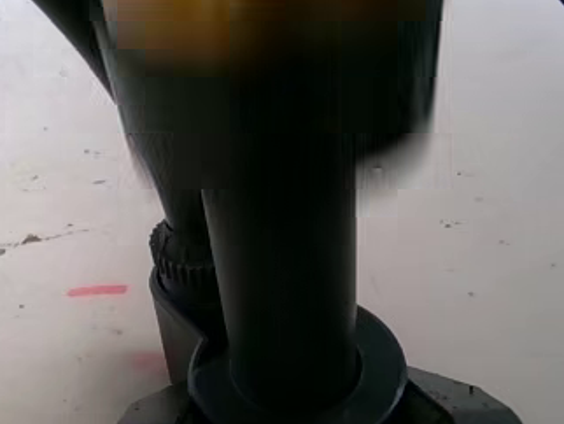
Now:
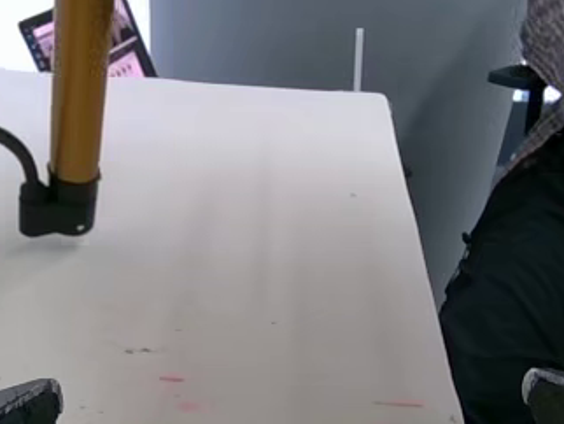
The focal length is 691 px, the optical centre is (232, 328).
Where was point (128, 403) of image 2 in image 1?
out of view
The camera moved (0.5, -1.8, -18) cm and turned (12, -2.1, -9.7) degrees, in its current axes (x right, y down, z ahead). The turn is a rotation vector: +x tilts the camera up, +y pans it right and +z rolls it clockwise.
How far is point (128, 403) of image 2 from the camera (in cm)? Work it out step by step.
Same point in image 1: out of view, so can't triangulate
Estimated depth ~ 31.2 cm
